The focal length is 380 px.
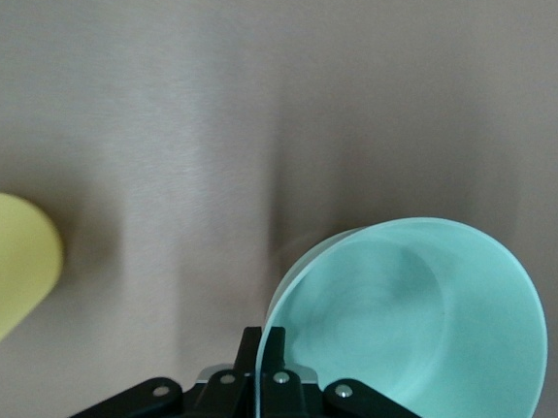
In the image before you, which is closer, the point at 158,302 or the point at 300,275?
the point at 300,275

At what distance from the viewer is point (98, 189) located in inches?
6.30

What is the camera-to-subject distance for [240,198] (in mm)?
163

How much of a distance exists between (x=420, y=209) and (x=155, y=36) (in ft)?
0.441

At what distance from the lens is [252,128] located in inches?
6.28

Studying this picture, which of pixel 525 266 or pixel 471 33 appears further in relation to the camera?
pixel 525 266

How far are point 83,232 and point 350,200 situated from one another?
117mm

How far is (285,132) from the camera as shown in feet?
0.525

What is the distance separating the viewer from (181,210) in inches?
6.43

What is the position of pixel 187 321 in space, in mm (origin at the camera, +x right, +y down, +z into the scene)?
(-41, 51, 172)

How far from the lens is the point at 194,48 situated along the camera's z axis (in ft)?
0.502

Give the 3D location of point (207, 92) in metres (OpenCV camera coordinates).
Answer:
(-0.030, -0.048, 0.156)

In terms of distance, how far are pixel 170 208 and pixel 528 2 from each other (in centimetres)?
17.7

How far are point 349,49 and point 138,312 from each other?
147 mm

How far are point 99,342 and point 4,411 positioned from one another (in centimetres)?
5.5

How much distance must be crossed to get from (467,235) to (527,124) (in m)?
0.063

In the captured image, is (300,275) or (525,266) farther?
(525,266)

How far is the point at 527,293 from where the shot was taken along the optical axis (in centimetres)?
14.6

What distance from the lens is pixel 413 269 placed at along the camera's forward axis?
0.182 meters

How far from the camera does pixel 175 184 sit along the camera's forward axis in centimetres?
16.1

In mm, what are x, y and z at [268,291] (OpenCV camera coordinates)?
(-5, 38, 172)
